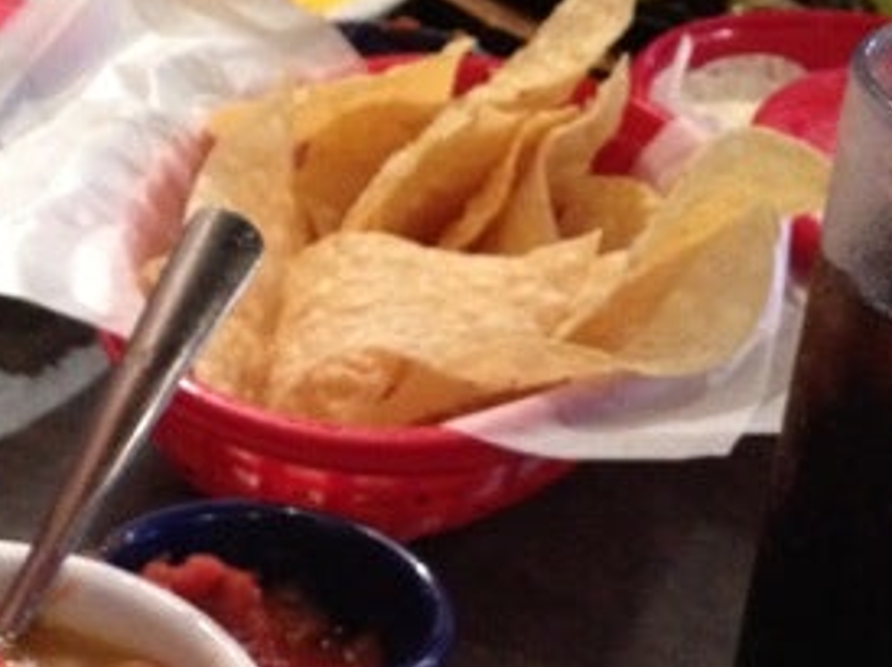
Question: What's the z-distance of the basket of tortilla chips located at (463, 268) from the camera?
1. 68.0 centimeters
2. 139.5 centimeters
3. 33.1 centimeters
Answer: 1

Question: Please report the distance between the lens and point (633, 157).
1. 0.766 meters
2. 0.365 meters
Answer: 1

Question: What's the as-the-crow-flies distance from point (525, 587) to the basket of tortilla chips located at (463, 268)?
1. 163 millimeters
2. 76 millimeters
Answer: 2

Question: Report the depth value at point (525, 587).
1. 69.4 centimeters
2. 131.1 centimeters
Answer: 1

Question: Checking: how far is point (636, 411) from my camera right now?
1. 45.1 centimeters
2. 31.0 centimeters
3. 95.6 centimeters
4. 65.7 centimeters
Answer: 4

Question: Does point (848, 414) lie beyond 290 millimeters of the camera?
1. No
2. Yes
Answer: 2

